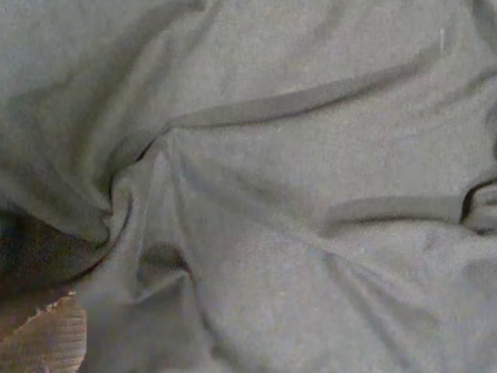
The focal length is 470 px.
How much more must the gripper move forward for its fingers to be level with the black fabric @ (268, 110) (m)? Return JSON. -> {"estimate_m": 0.194}
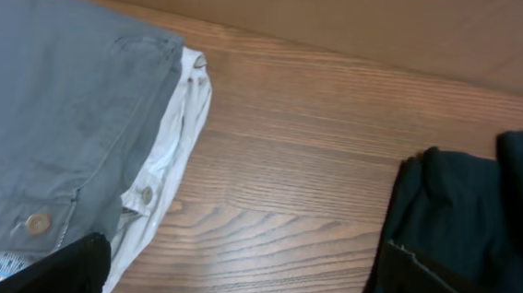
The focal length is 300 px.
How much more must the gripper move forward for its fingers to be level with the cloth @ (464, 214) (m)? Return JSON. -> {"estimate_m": 0.243}
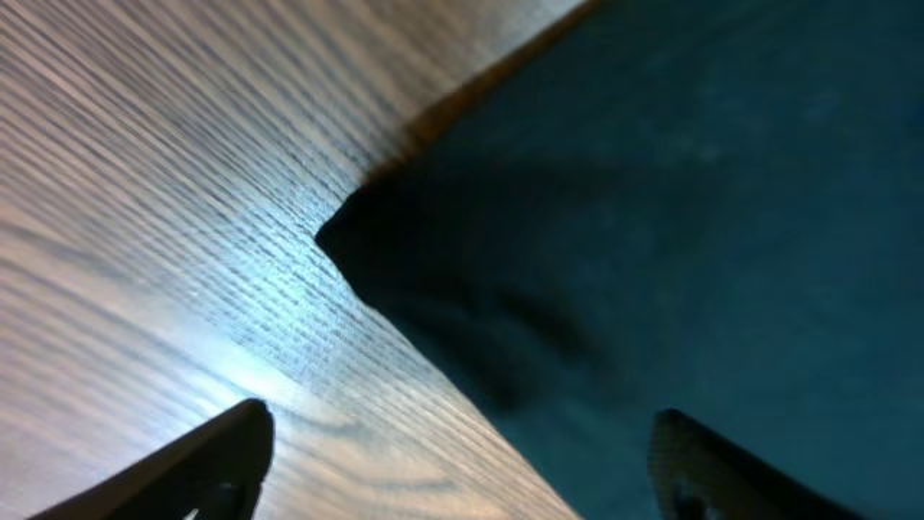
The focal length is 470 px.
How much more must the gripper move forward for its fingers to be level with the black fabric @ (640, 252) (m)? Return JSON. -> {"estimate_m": 0.036}
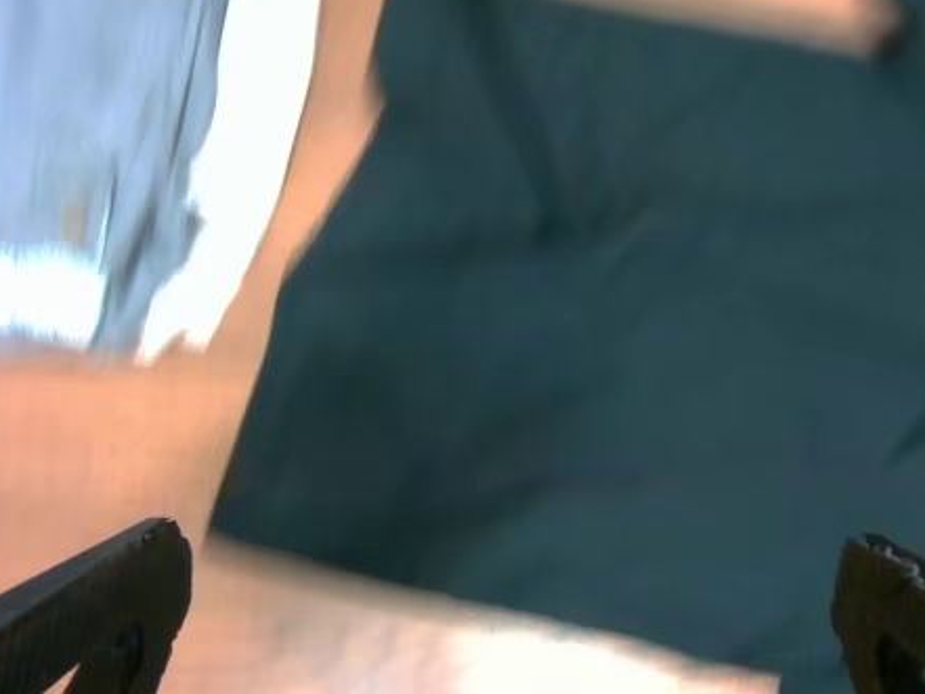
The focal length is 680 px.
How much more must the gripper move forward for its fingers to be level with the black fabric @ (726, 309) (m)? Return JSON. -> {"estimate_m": 0.350}
